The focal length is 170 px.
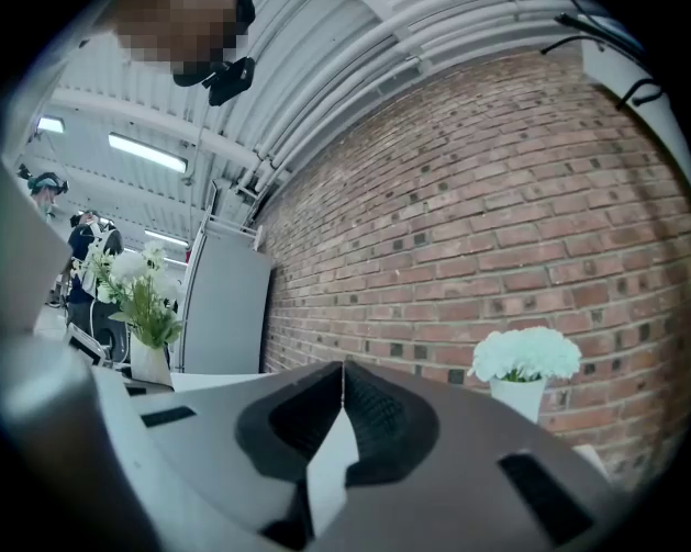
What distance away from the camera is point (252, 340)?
963 mm

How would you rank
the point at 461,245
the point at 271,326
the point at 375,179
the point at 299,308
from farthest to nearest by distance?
the point at 271,326 > the point at 299,308 > the point at 375,179 > the point at 461,245

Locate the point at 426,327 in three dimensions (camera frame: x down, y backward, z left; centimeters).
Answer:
(14.5, -42.8, -22.9)

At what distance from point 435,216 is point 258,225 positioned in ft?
7.513

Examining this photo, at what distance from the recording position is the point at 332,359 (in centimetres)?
63.8

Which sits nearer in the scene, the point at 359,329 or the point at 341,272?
the point at 359,329

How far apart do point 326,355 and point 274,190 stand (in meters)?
2.210

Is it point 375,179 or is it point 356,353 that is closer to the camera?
point 356,353

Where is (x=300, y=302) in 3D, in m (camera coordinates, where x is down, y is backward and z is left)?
(0.147, -0.897, 0.251)

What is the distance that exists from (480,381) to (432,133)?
35.95 inches

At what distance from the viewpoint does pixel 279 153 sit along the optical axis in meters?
1.278

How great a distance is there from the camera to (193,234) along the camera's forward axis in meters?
3.042

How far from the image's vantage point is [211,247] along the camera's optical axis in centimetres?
85.0

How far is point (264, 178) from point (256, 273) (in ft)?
3.877

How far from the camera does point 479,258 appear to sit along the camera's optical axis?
0.369 m

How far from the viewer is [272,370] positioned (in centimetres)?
95.1

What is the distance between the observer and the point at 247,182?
1.635 m

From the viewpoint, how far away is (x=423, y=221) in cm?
50.8

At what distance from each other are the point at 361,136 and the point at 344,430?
4.764ft

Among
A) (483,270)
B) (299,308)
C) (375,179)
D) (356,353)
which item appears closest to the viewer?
(483,270)

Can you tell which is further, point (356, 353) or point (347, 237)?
point (347, 237)

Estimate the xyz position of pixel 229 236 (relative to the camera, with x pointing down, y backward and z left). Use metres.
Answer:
(-0.429, -1.541, 1.255)

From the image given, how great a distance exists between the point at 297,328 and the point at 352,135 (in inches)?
53.83
